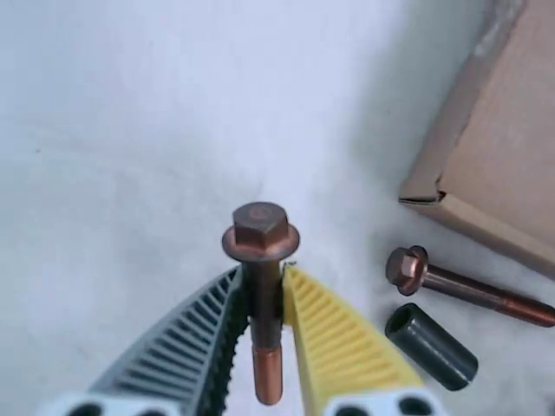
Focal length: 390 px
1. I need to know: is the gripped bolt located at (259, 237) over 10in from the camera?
No.
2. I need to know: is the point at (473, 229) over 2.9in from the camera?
Yes.
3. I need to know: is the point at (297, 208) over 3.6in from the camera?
Yes.
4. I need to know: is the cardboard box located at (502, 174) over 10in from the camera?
No.
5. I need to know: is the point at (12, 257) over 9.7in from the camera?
No.
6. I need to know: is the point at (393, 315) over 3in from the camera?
Yes.
